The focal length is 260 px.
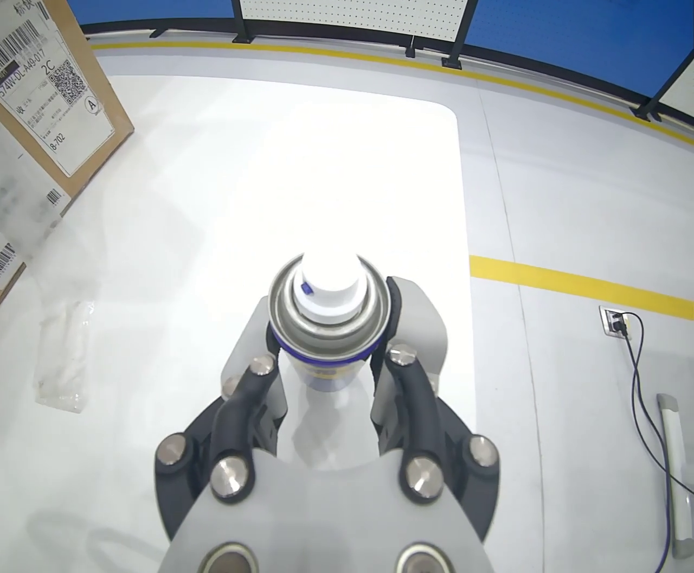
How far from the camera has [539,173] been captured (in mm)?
1265

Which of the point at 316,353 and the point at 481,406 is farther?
the point at 481,406

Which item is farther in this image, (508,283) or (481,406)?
(508,283)

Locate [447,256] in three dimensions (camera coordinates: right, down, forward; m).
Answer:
(0.088, -0.025, 0.216)

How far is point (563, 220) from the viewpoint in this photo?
3.701ft

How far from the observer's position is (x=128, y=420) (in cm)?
15.8

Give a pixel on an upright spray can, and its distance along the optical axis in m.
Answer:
(330, 319), 0.078 m

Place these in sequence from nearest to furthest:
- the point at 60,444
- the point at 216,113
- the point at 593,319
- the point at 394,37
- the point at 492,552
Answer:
the point at 60,444 → the point at 216,113 → the point at 492,552 → the point at 593,319 → the point at 394,37

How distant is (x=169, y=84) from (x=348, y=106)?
0.772 ft

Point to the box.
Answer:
[60, 108]

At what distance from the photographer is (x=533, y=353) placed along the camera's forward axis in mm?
841

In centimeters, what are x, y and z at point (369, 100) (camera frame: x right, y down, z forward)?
(3.4, -22.8, 30.6)

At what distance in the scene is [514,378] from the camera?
80.2 centimetres

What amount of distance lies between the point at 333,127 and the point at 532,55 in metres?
2.31

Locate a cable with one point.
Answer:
[637, 381]

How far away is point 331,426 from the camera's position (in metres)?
0.16

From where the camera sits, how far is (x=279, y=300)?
87 mm

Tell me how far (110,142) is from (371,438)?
35.1cm

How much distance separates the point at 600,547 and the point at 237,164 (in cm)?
117.2

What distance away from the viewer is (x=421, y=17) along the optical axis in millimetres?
1542

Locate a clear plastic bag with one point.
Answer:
[62, 355]
